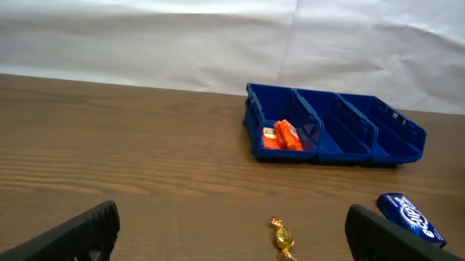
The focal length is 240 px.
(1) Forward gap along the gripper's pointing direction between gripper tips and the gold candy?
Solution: 12 centimetres
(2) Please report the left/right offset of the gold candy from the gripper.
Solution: 6 centimetres right
